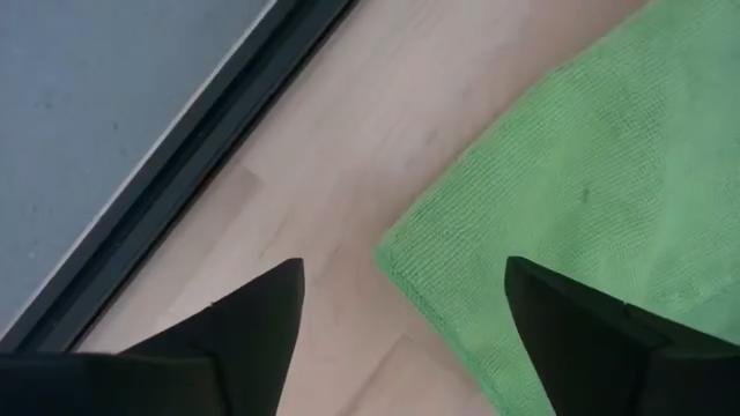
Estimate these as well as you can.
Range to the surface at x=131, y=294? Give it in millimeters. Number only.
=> 168
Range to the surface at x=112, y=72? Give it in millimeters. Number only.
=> 163
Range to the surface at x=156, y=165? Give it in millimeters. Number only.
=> 151
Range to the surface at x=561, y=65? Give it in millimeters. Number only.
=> 172
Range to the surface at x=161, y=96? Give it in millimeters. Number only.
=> 165
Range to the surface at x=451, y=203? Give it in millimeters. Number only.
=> 166
